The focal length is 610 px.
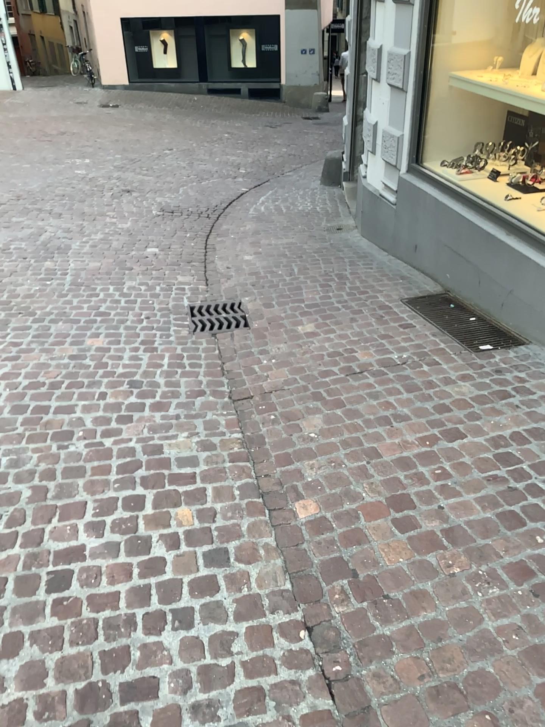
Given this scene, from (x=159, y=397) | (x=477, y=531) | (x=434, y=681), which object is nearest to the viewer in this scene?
(x=434, y=681)

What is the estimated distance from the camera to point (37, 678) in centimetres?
165

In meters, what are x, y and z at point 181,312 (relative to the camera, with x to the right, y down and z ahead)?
(-0.60, -0.29, 4.07)

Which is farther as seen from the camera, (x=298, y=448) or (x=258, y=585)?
(x=298, y=448)

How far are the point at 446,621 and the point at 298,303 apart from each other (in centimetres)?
265

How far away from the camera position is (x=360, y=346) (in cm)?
350

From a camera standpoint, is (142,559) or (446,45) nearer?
(142,559)

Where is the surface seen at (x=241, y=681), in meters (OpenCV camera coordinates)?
(-0.08, 0.89, 1.66)

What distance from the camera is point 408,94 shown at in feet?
14.2

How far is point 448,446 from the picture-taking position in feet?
8.42

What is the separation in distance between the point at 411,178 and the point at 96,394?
9.23 feet

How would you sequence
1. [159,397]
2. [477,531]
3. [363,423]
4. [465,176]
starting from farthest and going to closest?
[465,176] > [159,397] > [363,423] > [477,531]

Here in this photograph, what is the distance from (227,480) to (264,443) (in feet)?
0.99

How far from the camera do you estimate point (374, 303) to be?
409 cm

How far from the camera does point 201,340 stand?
369 cm

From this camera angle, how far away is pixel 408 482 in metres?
2.37

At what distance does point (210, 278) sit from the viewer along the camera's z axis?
4.63 metres

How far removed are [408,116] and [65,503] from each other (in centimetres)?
356

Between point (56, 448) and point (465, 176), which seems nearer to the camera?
point (56, 448)

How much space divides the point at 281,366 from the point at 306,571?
150 centimetres

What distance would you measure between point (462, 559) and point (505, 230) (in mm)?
2268

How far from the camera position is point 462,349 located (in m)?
3.42

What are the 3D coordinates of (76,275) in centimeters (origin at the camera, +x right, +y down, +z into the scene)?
(-147, -60, 460)
